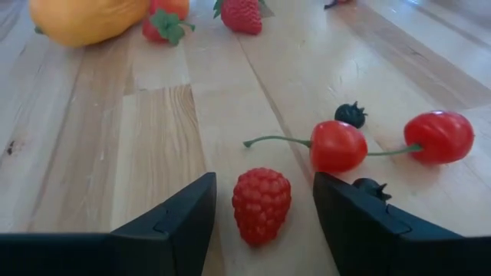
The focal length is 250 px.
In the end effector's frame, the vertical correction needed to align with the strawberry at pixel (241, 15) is 8.1 centimeters up.
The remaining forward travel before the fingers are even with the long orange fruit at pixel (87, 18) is 9.9 centimeters.
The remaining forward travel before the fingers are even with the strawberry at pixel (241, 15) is 11.8 centimeters.
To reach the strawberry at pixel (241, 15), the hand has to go left.
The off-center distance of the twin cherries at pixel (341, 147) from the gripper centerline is 2.9 centimeters right.
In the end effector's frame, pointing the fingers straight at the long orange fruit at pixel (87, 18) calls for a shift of 12.5 centimeters left and 7.7 centimeters up.
